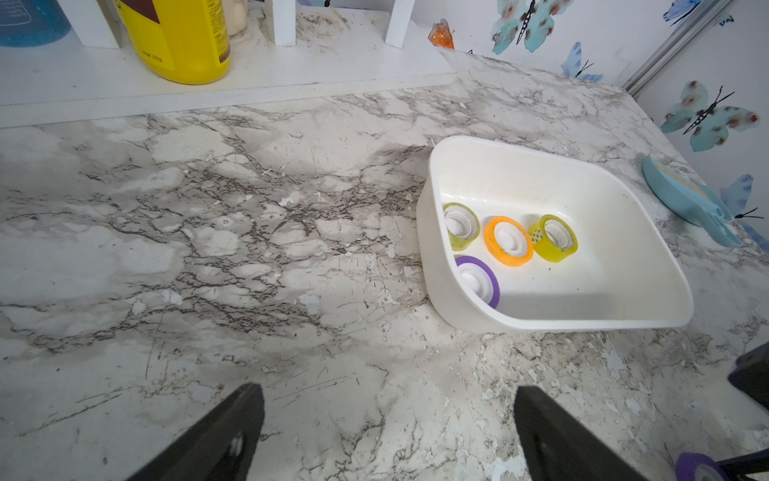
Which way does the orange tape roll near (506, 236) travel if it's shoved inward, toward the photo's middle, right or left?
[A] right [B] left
[B] left
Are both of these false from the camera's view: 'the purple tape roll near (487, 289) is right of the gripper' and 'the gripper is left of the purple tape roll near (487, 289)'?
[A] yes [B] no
[B] no
